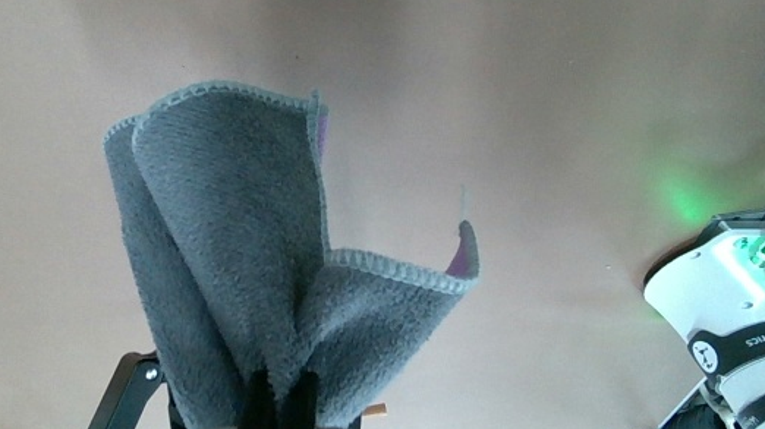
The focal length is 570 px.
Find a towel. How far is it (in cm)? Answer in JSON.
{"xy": [246, 292], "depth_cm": 21.5}
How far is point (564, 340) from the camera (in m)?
0.841
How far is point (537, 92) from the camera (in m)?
0.503
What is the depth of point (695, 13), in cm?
46.5
